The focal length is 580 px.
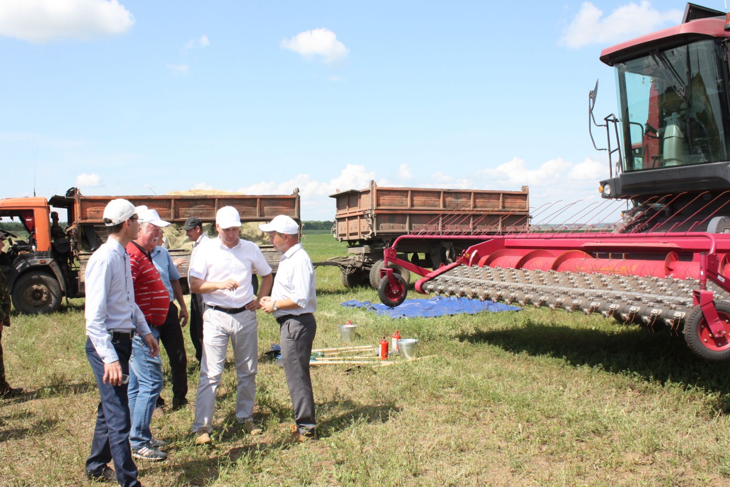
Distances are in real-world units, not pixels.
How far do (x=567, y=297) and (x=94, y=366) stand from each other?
3.74 m

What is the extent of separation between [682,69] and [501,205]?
813cm

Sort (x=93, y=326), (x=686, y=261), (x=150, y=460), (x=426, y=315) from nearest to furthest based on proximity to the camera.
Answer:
(x=93, y=326) < (x=150, y=460) < (x=686, y=261) < (x=426, y=315)

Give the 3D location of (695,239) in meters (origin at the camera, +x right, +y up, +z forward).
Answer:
(2.94, 0.03, 5.14)

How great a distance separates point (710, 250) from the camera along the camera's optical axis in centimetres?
449

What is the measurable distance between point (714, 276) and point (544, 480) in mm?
1948

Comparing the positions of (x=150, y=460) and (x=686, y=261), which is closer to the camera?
(x=150, y=460)

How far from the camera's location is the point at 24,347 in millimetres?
8097

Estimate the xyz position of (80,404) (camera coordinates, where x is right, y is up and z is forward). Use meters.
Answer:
(-2.67, -1.51, 5.45)

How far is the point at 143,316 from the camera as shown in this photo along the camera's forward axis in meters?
3.82

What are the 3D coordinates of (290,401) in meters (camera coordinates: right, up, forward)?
(-0.69, -1.47, 5.39)

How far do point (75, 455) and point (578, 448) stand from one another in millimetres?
3566

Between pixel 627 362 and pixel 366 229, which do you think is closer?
pixel 627 362

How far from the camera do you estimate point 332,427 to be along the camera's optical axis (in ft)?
15.0

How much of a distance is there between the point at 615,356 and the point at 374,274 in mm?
6868

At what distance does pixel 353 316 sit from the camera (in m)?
10.0

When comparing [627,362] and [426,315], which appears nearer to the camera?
[627,362]

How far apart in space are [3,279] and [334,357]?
3543mm

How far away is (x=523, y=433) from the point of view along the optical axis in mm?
4296

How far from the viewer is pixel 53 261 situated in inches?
462

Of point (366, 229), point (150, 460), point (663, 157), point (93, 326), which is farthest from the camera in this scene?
point (366, 229)

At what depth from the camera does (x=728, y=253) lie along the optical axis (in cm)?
510

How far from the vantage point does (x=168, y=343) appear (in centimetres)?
522
